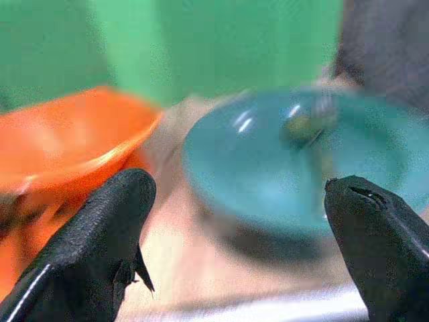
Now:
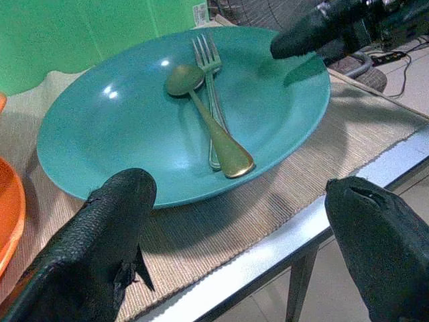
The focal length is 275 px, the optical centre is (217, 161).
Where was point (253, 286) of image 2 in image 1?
out of view
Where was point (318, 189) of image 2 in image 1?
hidden
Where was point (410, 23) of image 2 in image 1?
out of view
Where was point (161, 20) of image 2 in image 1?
[288, 69]
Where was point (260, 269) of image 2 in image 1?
out of view
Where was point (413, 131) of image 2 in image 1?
out of view
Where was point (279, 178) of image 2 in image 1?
hidden
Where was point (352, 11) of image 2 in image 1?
out of view
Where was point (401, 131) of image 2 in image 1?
out of view
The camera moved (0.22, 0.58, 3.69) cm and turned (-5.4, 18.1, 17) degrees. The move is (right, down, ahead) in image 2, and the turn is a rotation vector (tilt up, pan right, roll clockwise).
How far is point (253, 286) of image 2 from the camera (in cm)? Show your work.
In image 1: out of view, so can't triangulate
Depth by eye ≈ 15.6 cm
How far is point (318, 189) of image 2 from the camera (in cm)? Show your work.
In image 1: hidden, so can't triangulate
Depth by eye ≈ 18.0 cm
